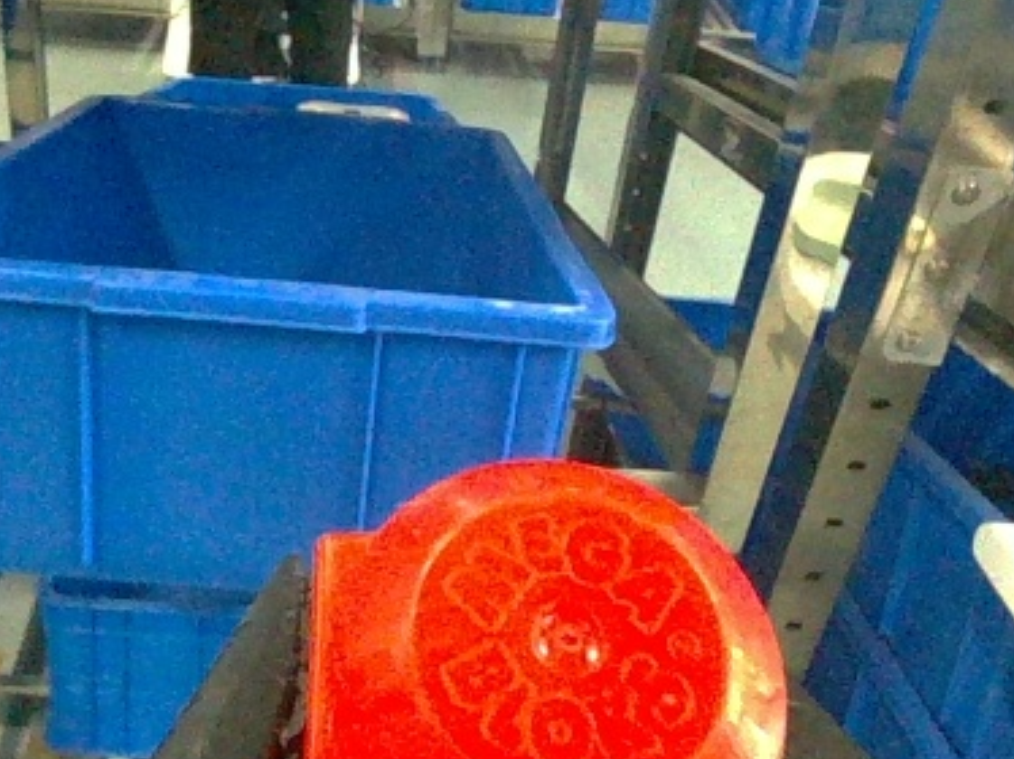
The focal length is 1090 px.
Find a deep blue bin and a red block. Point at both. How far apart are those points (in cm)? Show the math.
Deep blue bin: at (196, 337), depth ≈ 49.2 cm
Red block: at (546, 741), depth ≈ 6.5 cm
Gap in the image plane ≈ 9.6 cm
Depth gap = 49.2 - 6.5 = 42.7 cm
Distance = sqrt(gap in the image plane^2 + depth gap^2) = sqrt(9.6^2 + 42.7^2) = 43.8 cm
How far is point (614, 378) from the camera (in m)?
0.937
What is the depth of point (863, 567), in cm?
89.0
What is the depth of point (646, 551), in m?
0.069
